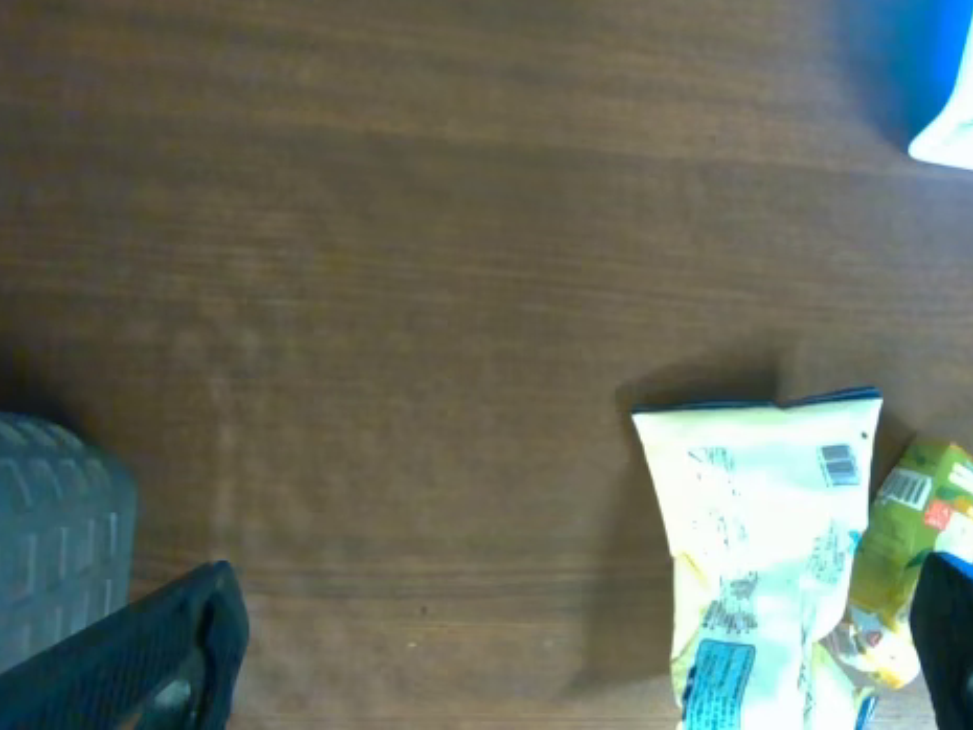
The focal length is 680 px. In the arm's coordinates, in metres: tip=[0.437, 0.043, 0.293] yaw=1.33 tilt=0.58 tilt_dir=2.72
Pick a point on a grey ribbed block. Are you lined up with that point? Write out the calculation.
Grey ribbed block: at (21, 496)
Where the gripper would land: (522, 471)
Error right in the picture ≈ -0.203 m
Error up in the picture ≈ -0.004 m
Picture right, in the arm's axes = (cos(yaw), sin(yaw)) = (cos(1.33), sin(1.33)) = (0.238, 0.971)
Picture up, in the arm's axes = (-sin(yaw), cos(yaw)) = (-0.971, 0.238)
Move = error right * picture right + error up * picture up = -0.203 * (0.238, 0.971) + (-0.004) * (-0.971, 0.238) = (-0.044, -0.198) m
Target = tip + move = (0.437, 0.043) + (-0.044, -0.198) = (0.393, -0.155) m
Distance to move = sqrt((-0.044)^2 + (-0.198)^2) = 0.203 m
Lined up (within 0.02 m)? 0.203 >= 0.02, so no
